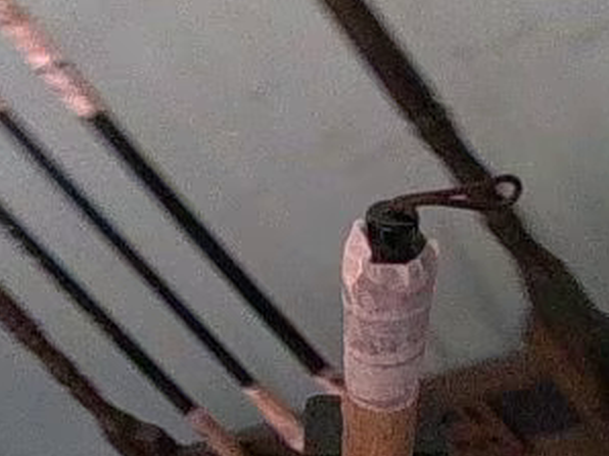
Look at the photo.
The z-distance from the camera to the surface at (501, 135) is 38 centimetres.
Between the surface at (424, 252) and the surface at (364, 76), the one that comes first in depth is the surface at (424, 252).
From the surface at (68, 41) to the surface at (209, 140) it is 10 centimetres.
